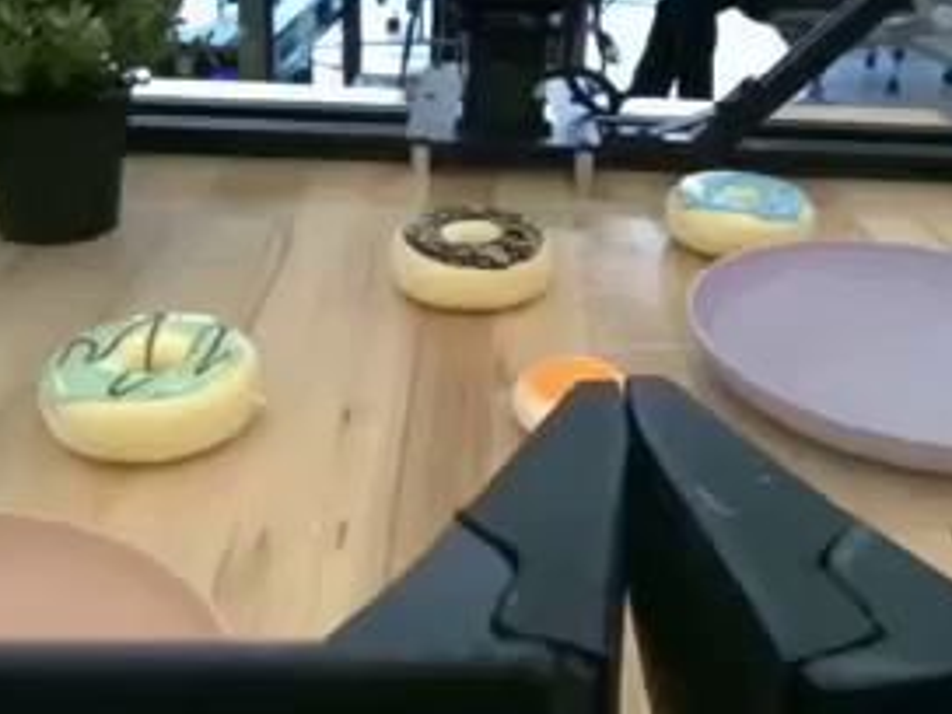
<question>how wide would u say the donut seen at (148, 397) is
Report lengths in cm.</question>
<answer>7.8 cm</answer>
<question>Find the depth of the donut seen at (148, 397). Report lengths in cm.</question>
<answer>40.6 cm</answer>
